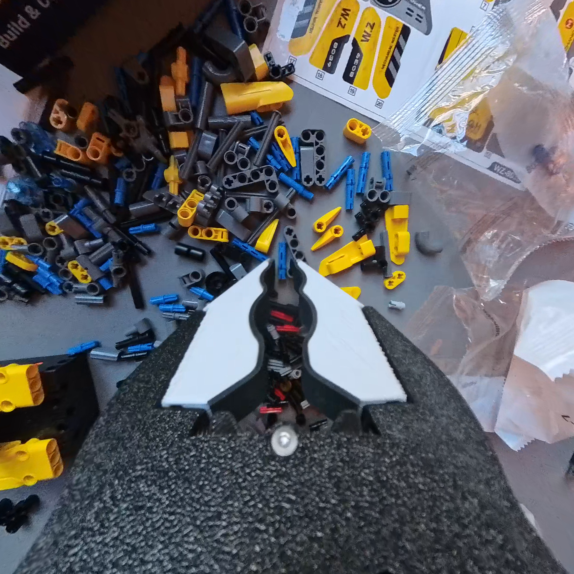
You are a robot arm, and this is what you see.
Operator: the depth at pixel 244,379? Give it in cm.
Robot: 6.8 centimetres
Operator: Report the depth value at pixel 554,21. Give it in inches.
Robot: 5.1 inches
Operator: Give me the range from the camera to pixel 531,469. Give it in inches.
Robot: 8.4 inches
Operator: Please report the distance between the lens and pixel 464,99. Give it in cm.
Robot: 12.2 centimetres
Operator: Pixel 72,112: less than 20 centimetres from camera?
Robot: Yep
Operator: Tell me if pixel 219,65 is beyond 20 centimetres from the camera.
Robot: Nope
